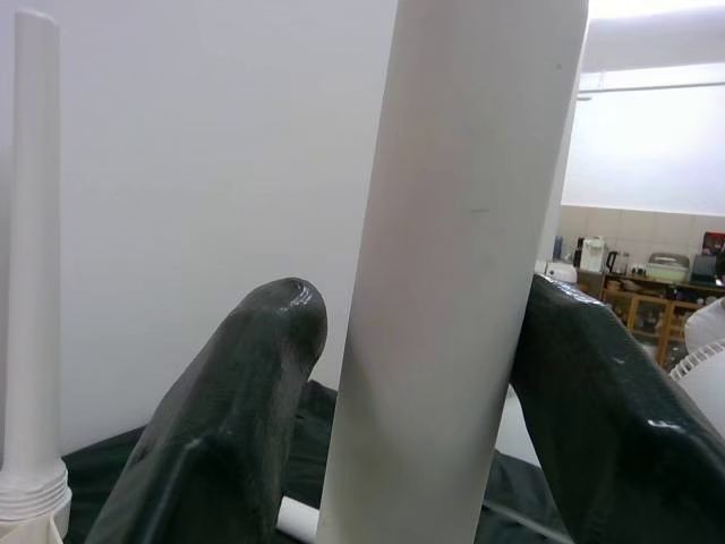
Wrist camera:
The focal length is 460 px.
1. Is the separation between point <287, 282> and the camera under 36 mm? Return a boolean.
False
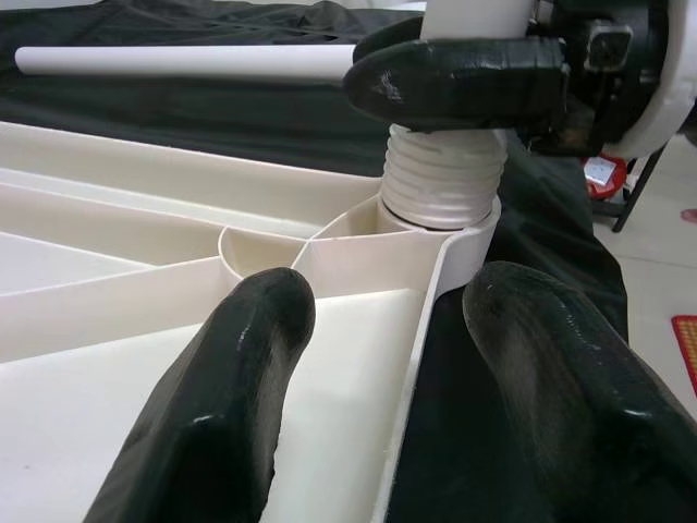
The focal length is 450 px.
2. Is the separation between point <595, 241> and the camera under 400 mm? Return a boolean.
True
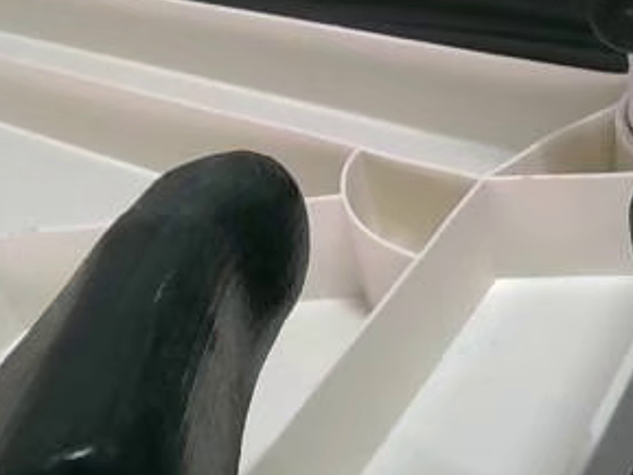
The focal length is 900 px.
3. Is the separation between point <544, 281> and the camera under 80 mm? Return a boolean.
False
